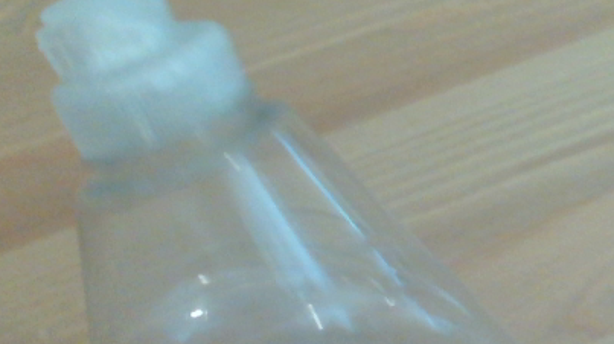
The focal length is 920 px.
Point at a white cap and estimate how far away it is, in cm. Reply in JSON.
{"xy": [136, 69], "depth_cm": 34.1}
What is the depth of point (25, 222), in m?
0.326
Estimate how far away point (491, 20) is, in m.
0.370
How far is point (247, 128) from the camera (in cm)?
34.1
